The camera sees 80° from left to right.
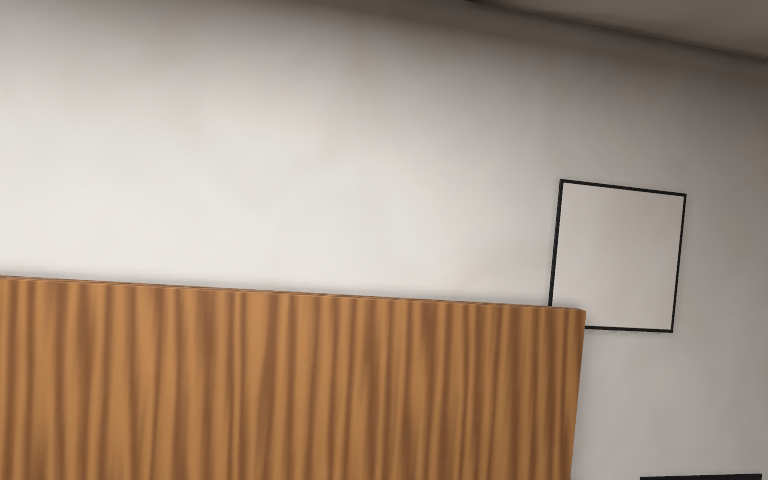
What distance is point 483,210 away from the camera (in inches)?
49.35

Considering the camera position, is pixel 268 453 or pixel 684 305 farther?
pixel 684 305

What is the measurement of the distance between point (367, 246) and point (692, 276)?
100.4 centimetres

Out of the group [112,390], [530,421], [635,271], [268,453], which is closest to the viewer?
[112,390]

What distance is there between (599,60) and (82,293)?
1453 millimetres

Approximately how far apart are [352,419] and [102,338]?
60.9 centimetres

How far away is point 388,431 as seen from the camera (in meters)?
1.17

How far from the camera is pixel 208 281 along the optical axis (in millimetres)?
1118

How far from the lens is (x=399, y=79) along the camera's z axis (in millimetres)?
1194

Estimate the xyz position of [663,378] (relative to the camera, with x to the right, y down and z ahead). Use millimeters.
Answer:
(844, 418, 1390)

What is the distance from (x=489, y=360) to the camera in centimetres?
122.0

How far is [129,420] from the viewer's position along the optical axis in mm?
1048

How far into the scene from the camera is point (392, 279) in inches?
47.63

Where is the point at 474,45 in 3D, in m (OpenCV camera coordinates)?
(0.242, -0.520, 1.231)

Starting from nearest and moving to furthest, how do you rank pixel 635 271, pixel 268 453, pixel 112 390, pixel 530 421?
1. pixel 112 390
2. pixel 268 453
3. pixel 530 421
4. pixel 635 271

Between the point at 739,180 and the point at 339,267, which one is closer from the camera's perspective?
the point at 339,267

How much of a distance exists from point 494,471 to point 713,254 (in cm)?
93.3

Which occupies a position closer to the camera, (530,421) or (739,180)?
(530,421)

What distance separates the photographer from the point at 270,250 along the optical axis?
3.756 feet

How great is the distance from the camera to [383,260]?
3.947 feet

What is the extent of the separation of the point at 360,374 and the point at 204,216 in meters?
0.54

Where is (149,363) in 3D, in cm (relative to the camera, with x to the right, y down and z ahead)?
(-53.6, 28.2, 105.2)

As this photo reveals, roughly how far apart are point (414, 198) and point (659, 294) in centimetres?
80.0
